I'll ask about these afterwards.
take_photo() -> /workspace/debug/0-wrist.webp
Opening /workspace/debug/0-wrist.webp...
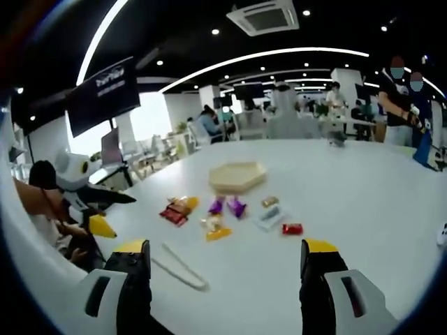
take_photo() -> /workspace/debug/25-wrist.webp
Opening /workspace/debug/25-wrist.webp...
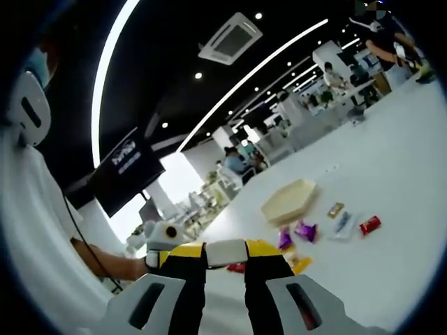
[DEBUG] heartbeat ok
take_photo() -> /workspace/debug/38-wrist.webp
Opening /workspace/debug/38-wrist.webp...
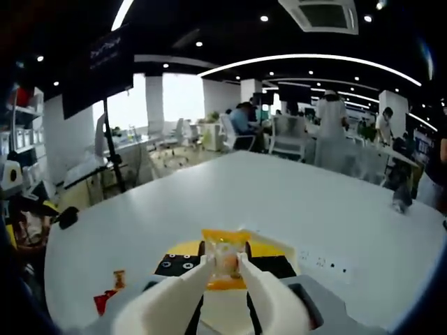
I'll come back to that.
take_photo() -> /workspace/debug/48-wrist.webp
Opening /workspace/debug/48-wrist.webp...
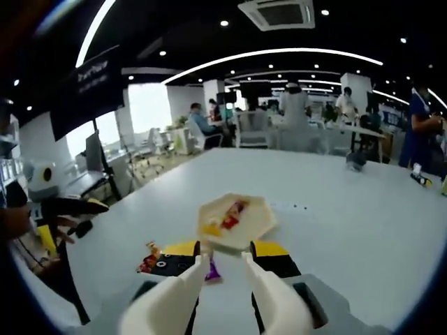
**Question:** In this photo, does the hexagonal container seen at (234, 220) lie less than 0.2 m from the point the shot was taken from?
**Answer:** no

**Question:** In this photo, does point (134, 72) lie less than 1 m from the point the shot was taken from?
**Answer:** no

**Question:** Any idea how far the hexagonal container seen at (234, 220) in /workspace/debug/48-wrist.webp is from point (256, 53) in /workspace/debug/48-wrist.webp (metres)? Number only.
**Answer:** 3.94

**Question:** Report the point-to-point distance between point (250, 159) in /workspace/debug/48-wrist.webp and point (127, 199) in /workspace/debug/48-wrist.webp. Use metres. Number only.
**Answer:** 0.69

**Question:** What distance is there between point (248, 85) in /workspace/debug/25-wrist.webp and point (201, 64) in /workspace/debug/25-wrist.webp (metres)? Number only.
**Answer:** 2.69

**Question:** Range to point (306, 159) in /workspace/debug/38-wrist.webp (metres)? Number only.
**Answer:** 1.77

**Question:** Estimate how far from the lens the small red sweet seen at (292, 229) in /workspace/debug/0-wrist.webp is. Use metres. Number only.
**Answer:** 0.25

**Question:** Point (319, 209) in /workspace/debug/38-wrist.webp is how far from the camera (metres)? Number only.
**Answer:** 0.38

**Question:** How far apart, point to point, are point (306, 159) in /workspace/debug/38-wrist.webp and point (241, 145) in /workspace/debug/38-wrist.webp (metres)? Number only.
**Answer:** 0.96

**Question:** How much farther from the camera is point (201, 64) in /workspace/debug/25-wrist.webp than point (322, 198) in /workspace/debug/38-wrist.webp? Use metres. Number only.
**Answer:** 1.90

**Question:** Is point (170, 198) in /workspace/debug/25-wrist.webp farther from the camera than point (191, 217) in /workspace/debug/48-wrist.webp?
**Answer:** yes

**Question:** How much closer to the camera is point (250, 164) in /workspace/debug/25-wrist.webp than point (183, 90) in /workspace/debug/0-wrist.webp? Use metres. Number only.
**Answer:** 2.80

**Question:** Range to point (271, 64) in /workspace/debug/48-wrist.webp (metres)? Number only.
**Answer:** 4.02

